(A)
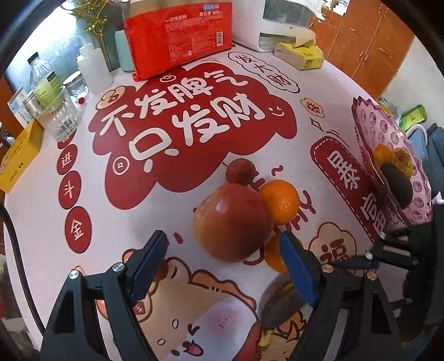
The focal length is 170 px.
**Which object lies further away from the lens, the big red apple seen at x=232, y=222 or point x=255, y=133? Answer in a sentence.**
Between the big red apple seen at x=232, y=222 and point x=255, y=133, the object deeper in the scene is point x=255, y=133.

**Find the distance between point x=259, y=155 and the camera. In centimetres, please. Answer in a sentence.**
The depth at point x=259, y=155 is 21.2cm.

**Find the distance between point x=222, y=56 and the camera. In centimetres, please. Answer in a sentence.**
The camera's distance to point x=222, y=56 comes out to 33.5cm.

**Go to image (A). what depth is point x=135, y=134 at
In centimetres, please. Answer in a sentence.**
The distance between the lens and point x=135, y=134 is 21.8cm.

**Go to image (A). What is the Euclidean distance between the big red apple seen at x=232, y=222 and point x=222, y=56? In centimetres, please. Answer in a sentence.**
A string stretched from the big red apple seen at x=232, y=222 to point x=222, y=56 would measure 41.6cm.

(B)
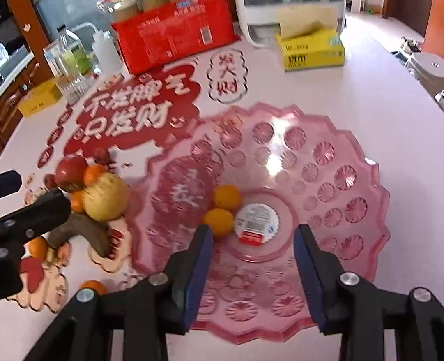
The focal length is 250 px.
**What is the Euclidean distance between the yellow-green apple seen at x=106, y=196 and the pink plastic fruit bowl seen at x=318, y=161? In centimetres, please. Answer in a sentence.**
Measured in 3D, the distance from the yellow-green apple seen at x=106, y=196 to the pink plastic fruit bowl seen at x=318, y=161 is 27.5cm.

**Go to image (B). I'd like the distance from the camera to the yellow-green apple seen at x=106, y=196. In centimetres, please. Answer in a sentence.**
In camera coordinates, the yellow-green apple seen at x=106, y=196 has a depth of 31.0cm.

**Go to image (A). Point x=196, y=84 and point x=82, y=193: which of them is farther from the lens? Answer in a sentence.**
Checking point x=196, y=84 against point x=82, y=193, the farther from the camera turns out to be point x=196, y=84.

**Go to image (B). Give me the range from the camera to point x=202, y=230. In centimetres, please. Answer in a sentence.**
The depth at point x=202, y=230 is 11.7cm.

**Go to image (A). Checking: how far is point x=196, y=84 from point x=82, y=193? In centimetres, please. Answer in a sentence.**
Measured in 3D, the distance from point x=196, y=84 to point x=82, y=193 is 26.4cm.

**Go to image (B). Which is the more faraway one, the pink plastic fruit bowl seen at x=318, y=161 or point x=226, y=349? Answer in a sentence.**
For the pink plastic fruit bowl seen at x=318, y=161 versus point x=226, y=349, the deeper object is the pink plastic fruit bowl seen at x=318, y=161.

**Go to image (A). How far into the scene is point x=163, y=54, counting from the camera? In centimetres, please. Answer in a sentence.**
Point x=163, y=54 sits 24.5cm from the camera.

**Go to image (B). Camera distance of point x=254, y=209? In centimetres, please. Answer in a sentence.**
Seen from the camera, point x=254, y=209 lies at a depth of 30.6cm.

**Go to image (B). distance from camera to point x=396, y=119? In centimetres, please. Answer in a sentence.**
In camera coordinates, point x=396, y=119 has a depth of 33.9cm.

